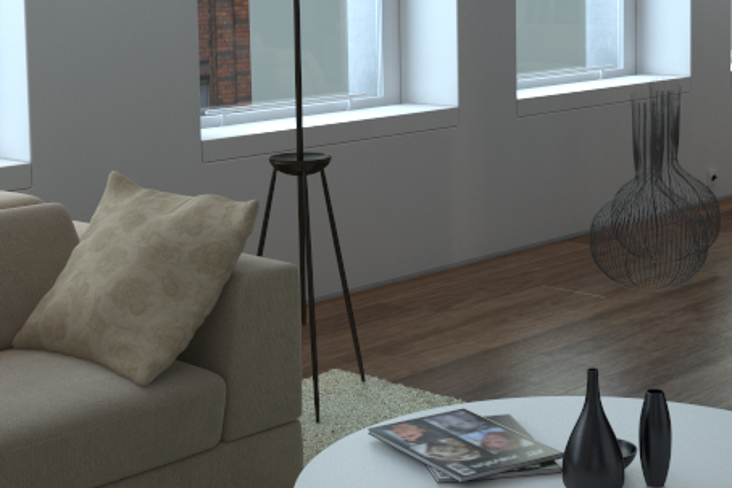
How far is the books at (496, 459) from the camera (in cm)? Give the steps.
Opposite edges: (428, 467), (561, 453)
True span: about 24.2 cm
Apparent span = sqrt((561 - 428)^2 + (467 - 453)^2) = 134 px
Focal length: about 1430 px
Distance = focal length * true span / apparent span = 1430 * 24.2 / 134 = 258.3 cm
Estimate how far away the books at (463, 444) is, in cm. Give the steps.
Opposite edges: (367, 429), (560, 453)
True span: about 35.0 cm
Apparent span = sqrt((560 - 367)^2 + (453 - 429)^2) = 194 px
Distance = focal length * true span / apparent span = 1430 * 35.0 / 194 = 258.0 cm
